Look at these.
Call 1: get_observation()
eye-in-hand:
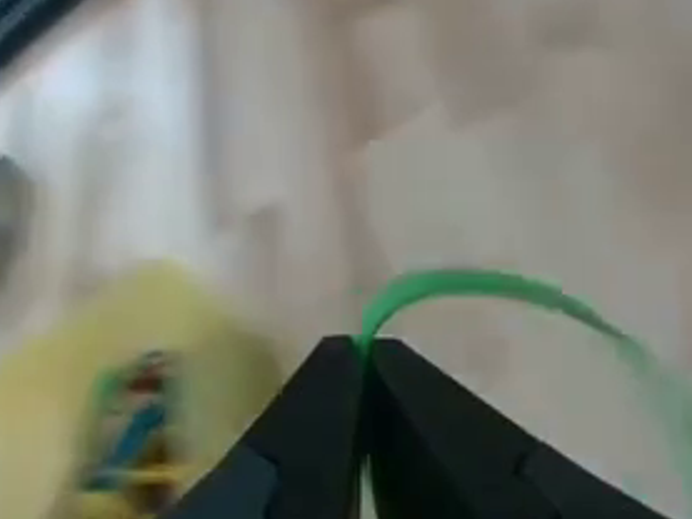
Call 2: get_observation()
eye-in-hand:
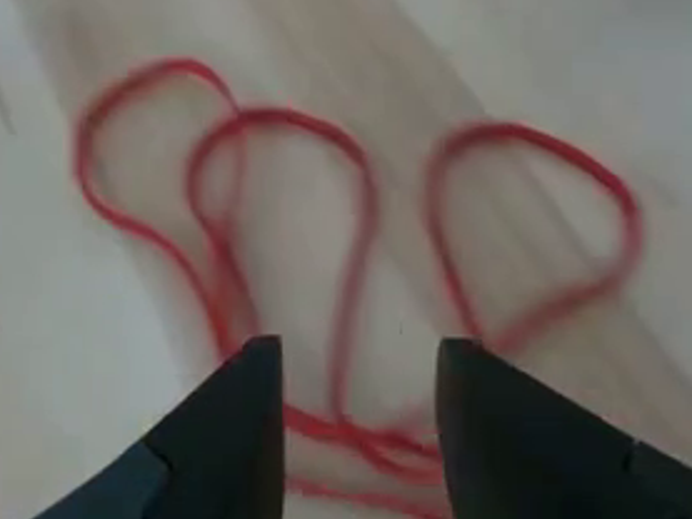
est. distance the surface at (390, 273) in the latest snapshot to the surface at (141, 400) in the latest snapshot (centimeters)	5.2
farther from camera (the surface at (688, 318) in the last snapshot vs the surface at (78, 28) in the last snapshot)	surface at (78, 28) in the last snapshot
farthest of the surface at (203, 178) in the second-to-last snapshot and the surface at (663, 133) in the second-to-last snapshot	surface at (203, 178) in the second-to-last snapshot
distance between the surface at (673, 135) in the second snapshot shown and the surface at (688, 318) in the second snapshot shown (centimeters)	3.8
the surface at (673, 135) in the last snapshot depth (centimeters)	16.4
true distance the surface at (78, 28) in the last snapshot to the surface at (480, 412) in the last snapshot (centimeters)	13.4
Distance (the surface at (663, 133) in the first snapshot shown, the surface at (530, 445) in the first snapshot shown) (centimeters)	21.4
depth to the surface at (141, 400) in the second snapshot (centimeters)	14.5
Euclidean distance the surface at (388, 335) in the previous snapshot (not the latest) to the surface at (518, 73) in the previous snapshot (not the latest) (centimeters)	11.1
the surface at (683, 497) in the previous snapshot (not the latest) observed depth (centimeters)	21.9
